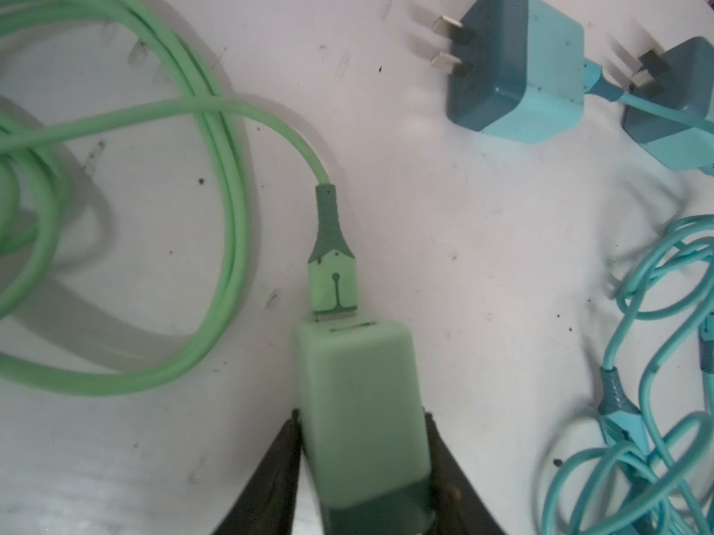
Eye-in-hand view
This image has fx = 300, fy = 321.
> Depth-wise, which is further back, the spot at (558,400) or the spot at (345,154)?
the spot at (558,400)
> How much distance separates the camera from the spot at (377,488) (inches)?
around 2.6 inches
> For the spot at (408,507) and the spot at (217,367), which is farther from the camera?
the spot at (217,367)
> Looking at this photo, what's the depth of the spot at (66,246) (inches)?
around 3.2 inches
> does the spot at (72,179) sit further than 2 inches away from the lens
yes
